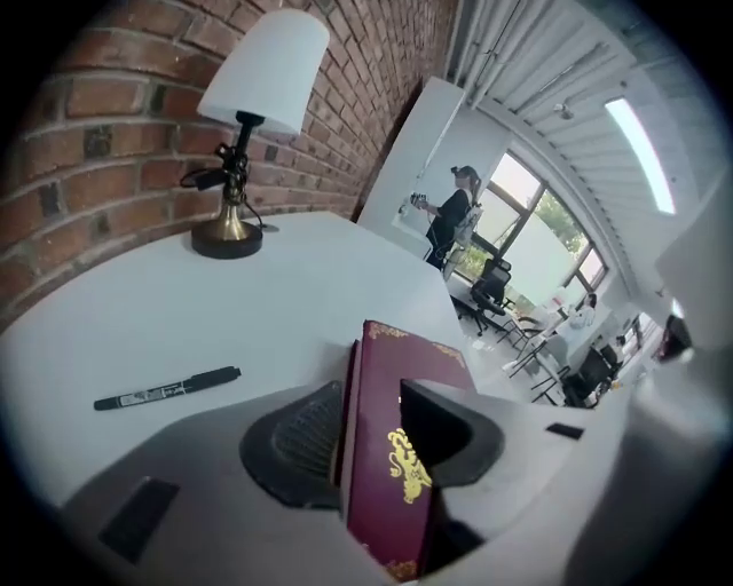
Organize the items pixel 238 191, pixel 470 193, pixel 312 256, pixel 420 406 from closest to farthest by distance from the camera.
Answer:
pixel 420 406 < pixel 238 191 < pixel 312 256 < pixel 470 193

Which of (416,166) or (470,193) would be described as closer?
(416,166)

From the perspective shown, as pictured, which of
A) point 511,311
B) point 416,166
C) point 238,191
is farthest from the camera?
point 511,311

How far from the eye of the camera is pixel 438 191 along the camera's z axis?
6.493ft

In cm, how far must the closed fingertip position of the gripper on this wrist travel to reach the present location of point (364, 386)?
2.6

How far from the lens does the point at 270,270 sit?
25.9 centimetres

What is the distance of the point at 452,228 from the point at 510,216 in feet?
5.681

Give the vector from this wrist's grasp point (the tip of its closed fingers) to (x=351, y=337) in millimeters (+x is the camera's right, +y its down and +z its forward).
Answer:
(-33, 6, 117)

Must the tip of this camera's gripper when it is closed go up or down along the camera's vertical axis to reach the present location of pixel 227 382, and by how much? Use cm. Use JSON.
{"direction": "down", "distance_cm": 2.5}

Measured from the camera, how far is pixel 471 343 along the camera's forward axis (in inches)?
73.29

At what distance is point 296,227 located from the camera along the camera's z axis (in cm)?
45.1

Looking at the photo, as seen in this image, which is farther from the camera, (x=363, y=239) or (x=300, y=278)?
(x=363, y=239)

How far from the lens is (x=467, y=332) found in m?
2.055

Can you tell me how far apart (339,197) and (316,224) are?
17.32 inches

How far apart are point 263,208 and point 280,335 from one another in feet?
1.404

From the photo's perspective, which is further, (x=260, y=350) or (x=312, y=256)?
(x=312, y=256)

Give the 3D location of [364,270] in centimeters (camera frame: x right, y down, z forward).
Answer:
(-1.1, -5.5, 41.3)

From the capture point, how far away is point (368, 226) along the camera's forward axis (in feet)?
4.081

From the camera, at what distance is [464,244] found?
4.920 feet

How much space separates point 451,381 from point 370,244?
1.740 feet

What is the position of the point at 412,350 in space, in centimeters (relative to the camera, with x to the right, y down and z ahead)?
(4.8, 6.3, 18.0)

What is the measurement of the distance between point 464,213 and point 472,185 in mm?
318

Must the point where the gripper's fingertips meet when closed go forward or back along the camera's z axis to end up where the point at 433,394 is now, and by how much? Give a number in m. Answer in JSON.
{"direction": "back", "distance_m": 0.026}

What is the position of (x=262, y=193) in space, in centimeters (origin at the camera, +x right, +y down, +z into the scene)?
(-28.8, -27.0, 38.4)

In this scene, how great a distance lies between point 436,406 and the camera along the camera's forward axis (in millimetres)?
75

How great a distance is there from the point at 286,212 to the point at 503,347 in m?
3.098

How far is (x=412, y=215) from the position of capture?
7.176 ft
